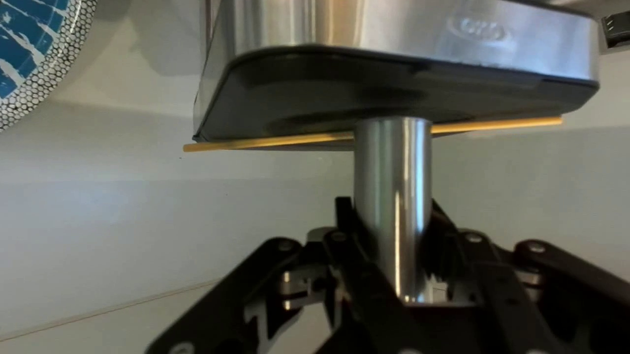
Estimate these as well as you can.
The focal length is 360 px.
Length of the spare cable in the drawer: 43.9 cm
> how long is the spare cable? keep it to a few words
43.9 cm
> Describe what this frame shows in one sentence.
A black gripper holds a shiny metal cylinder in front of a silver and black appliance-like object, with a thin yellowish stick behind the cylinder and part of a blue patterned round item at the upper left.
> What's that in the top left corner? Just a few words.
Blue round item with a speckled rim
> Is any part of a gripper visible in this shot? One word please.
Yes
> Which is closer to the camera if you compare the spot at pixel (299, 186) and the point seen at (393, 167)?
the point seen at (393, 167)
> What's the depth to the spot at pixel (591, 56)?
~15.2 cm
